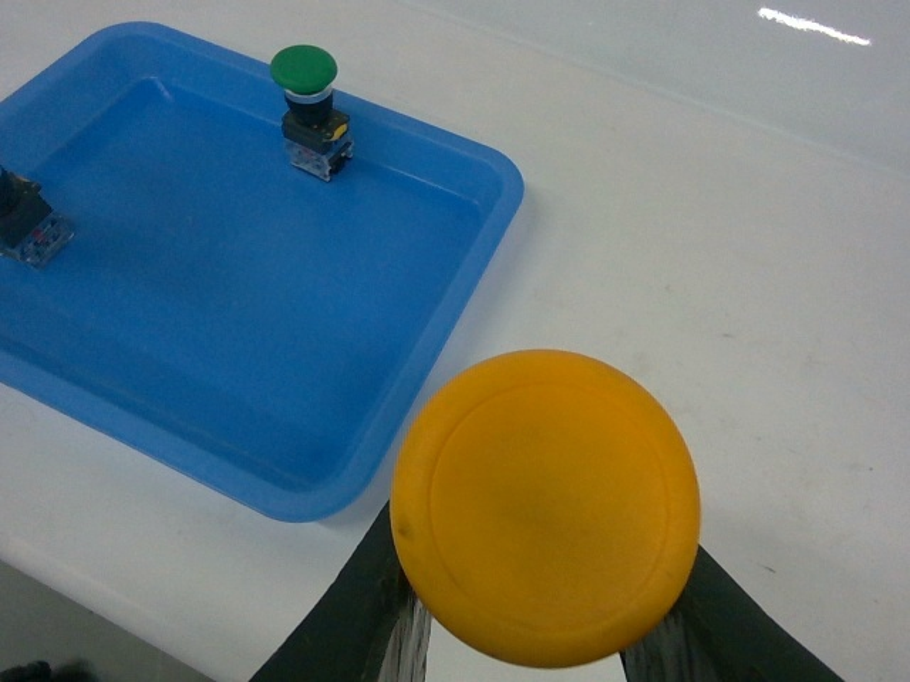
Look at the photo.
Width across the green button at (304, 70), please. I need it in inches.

about 1.5 inches

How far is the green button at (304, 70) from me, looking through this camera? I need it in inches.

about 12.8 inches

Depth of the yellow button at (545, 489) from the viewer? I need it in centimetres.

about 6.9 centimetres

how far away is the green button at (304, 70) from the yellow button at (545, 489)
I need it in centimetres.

about 33.0 centimetres

